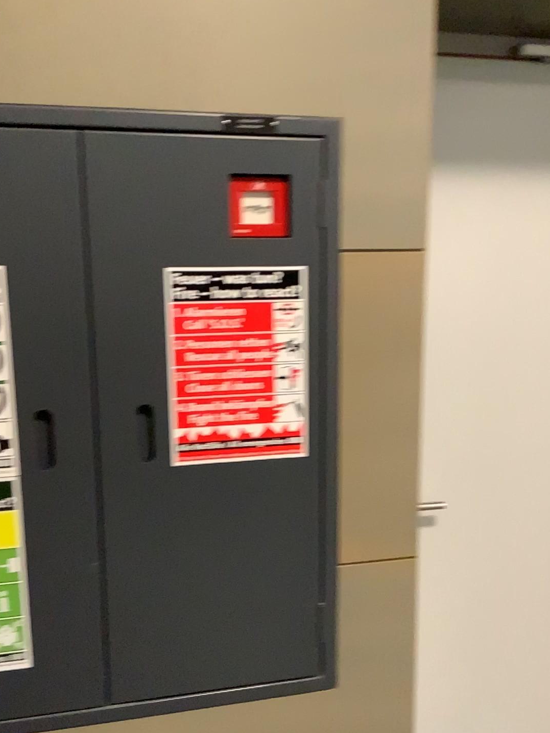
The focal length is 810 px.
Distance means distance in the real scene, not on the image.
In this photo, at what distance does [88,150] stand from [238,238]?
9.4 inches

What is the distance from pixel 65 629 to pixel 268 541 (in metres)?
0.33

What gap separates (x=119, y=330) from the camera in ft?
3.88

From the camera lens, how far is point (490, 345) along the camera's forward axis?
1.88 metres

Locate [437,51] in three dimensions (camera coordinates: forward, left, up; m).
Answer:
(1.73, -0.34, 0.66)

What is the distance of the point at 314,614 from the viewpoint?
4.32 feet

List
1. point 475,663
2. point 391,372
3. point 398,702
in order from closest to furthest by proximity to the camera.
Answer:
point 391,372, point 398,702, point 475,663

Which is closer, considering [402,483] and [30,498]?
[30,498]

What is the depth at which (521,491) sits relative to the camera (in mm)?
1950

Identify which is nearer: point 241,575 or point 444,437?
point 241,575

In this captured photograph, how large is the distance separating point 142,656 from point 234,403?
423 millimetres

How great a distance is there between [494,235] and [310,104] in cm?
80

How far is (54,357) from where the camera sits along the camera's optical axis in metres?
1.17

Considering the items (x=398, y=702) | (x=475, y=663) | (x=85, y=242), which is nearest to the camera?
(x=85, y=242)

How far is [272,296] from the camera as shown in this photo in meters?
1.22

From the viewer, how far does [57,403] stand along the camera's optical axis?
3.87ft

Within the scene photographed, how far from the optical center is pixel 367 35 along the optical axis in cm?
120

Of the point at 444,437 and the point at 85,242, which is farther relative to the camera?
the point at 444,437

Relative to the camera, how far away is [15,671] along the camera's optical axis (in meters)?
1.22

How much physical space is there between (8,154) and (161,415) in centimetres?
41

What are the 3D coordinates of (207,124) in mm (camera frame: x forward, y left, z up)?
(1162, 95, 340)

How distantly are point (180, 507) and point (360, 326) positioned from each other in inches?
15.4

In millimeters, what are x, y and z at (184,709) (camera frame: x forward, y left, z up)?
(1292, 146, -552)
